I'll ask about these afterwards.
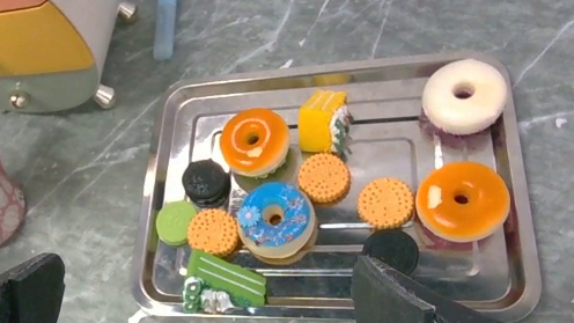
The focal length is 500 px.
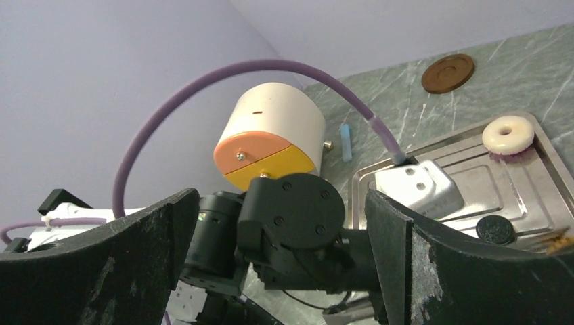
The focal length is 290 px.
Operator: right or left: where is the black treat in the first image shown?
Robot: right
